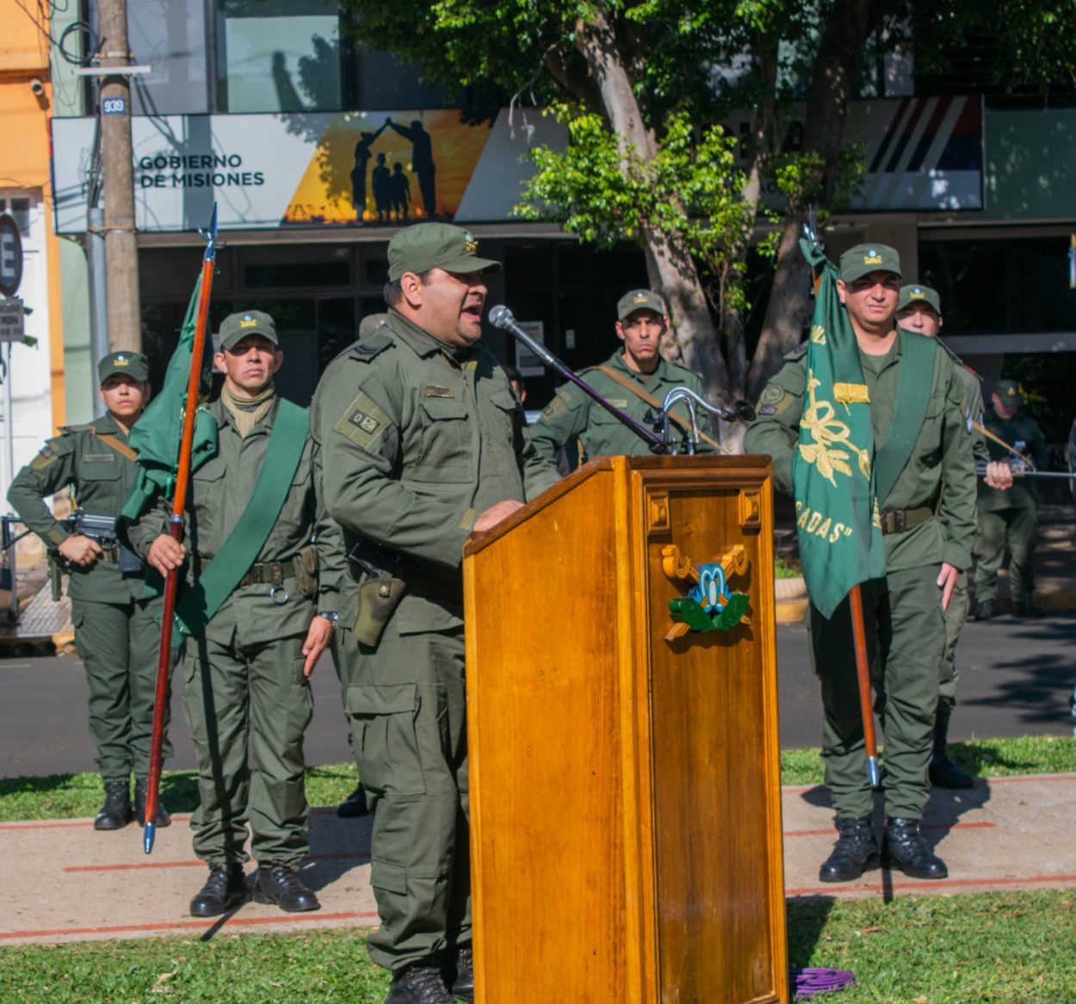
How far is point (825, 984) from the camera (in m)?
4.465
